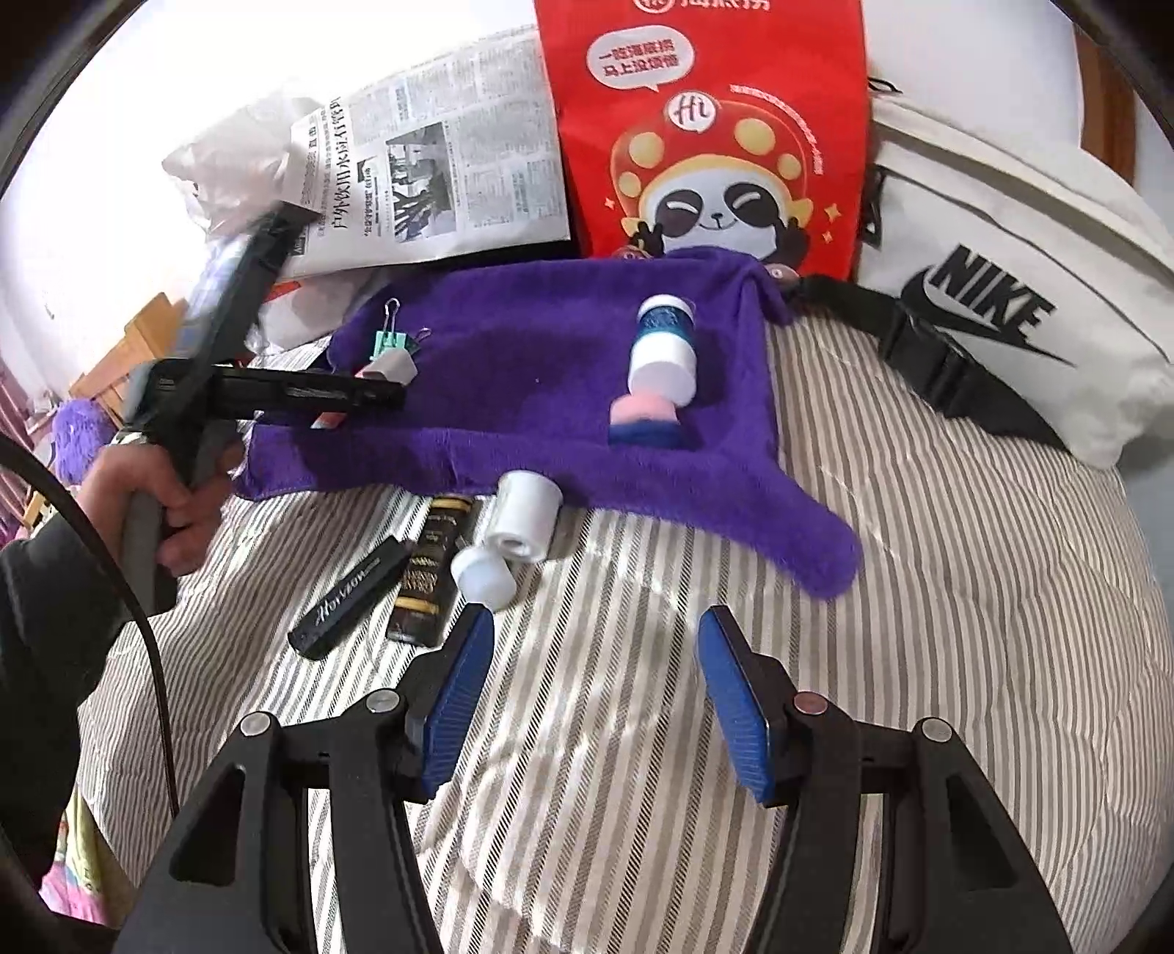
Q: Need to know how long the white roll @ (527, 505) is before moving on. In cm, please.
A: 3.9
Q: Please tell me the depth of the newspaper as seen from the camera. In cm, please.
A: 27.9
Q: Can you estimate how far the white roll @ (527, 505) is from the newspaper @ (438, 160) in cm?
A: 31.2
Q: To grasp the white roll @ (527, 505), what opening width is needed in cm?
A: 2.7
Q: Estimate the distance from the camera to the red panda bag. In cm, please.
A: 22.5
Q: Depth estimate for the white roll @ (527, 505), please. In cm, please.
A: 19.0
